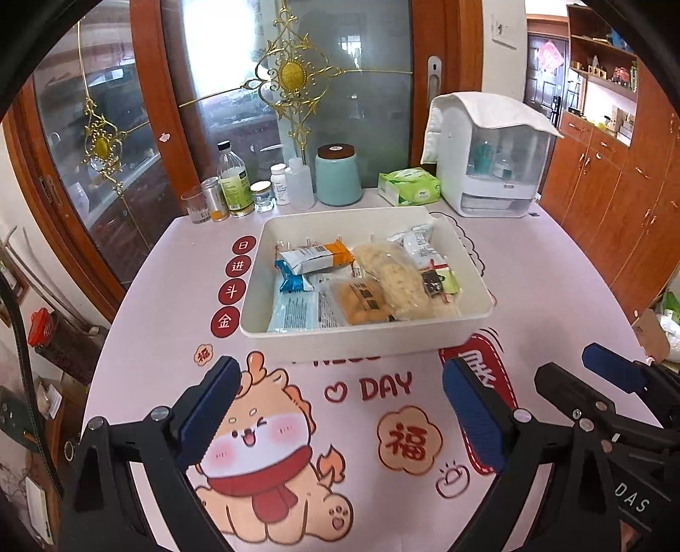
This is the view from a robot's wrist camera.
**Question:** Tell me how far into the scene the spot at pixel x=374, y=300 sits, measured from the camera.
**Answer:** Approximately 350 millimeters.

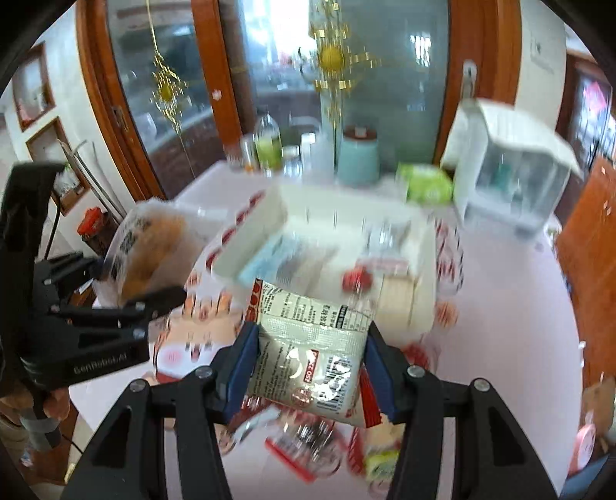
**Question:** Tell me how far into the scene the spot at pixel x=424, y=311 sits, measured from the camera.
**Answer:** Approximately 290 millimeters.

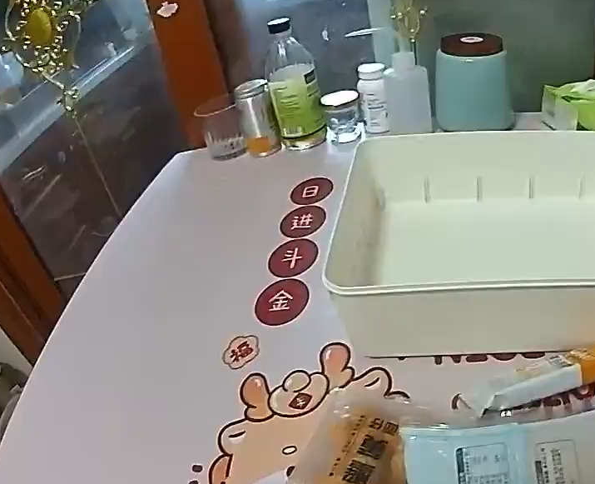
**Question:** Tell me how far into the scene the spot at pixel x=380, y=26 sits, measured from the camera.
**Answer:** Approximately 735 millimeters.

